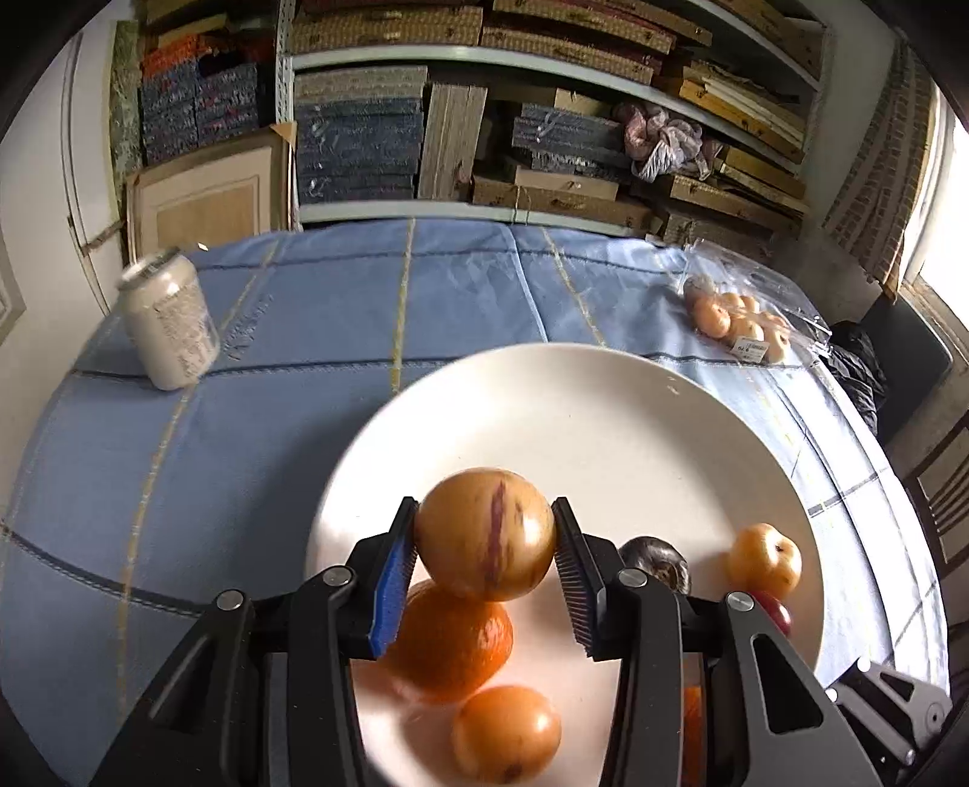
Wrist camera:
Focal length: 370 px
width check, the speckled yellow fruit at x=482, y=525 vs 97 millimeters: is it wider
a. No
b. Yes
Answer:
a.
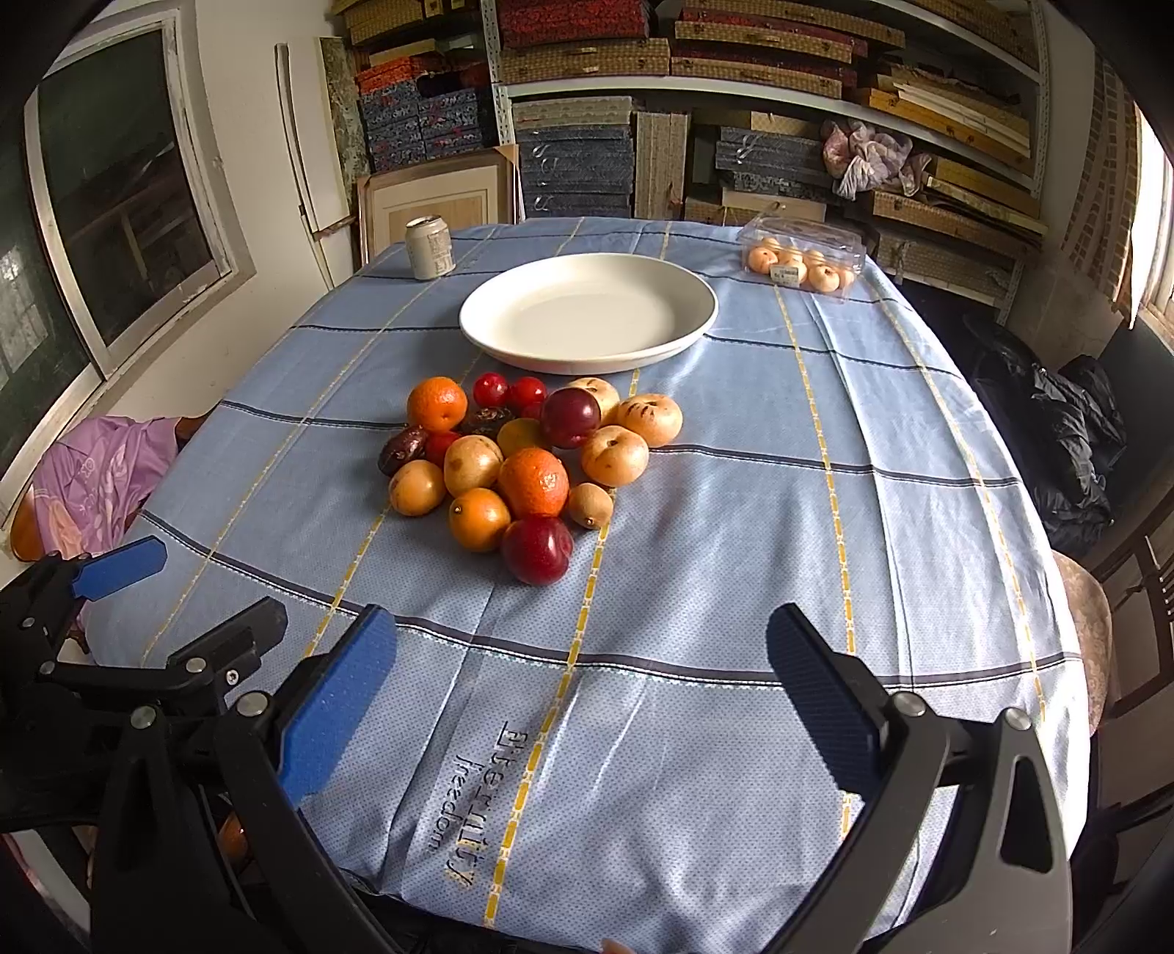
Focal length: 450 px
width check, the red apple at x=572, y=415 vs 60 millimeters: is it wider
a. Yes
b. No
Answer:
b.
